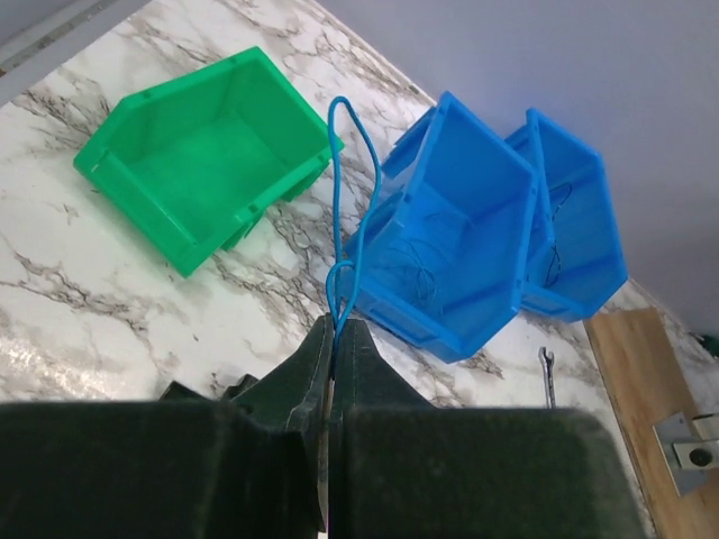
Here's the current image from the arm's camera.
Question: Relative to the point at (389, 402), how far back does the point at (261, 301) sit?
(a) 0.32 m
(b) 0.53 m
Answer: a

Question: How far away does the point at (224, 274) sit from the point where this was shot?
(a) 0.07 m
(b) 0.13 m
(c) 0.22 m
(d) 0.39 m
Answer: d

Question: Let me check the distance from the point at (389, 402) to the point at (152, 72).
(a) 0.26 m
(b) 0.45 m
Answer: b

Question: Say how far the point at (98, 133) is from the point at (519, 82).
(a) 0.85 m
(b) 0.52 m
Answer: b

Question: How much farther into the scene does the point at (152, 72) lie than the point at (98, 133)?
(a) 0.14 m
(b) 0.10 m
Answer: b

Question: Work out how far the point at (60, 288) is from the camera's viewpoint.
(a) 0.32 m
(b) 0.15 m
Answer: a

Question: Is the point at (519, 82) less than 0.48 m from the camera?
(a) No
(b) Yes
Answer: a

